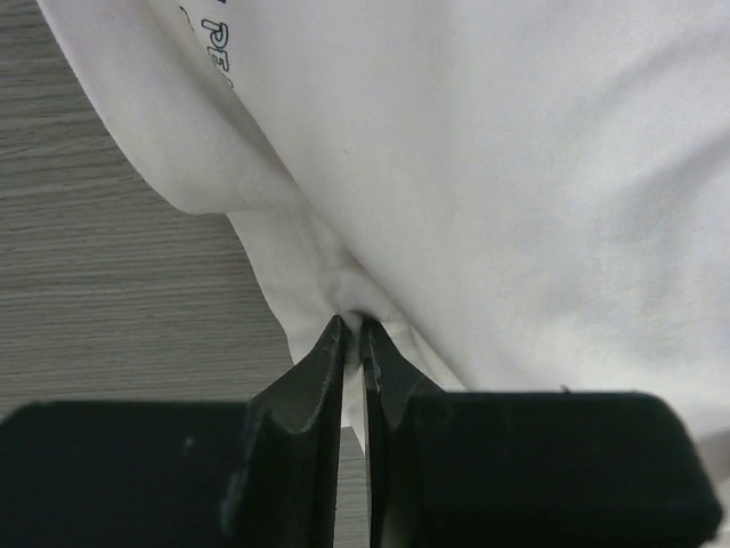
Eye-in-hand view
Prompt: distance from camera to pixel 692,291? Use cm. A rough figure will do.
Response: 15 centimeters.

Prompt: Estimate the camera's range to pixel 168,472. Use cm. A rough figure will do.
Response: 3 centimeters.

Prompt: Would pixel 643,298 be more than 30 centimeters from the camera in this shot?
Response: No.

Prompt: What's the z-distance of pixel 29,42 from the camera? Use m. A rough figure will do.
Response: 0.13 meters.

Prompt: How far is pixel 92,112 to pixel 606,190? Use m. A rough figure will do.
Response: 0.16 meters.

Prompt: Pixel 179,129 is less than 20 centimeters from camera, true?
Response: Yes.

